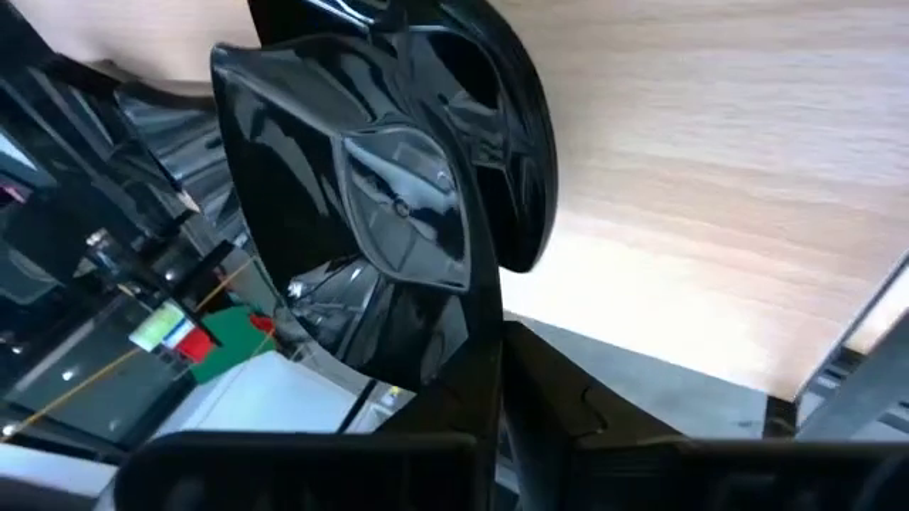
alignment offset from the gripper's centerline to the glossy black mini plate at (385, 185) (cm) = 3 to the left, then 3 up
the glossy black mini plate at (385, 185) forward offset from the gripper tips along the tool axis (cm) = 2
